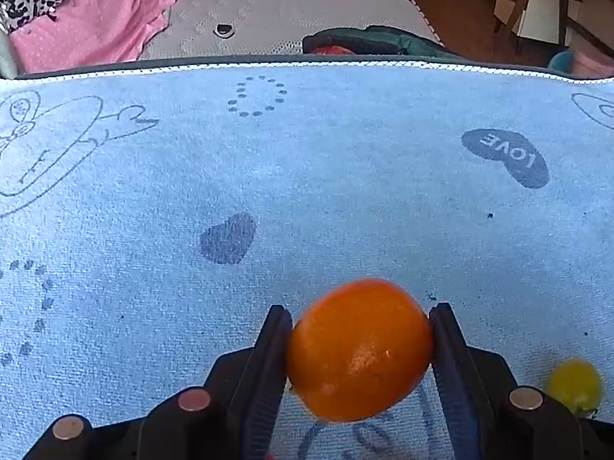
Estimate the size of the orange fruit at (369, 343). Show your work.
Real size ~ 3.9 cm
Endpoints: (295, 393), (421, 309)
Size in pixels = sqrt((421 - 295)**2 + (393 - 309)**2) = 151 px
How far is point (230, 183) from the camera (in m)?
0.266
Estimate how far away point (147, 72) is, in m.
0.377
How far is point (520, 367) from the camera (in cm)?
19.3
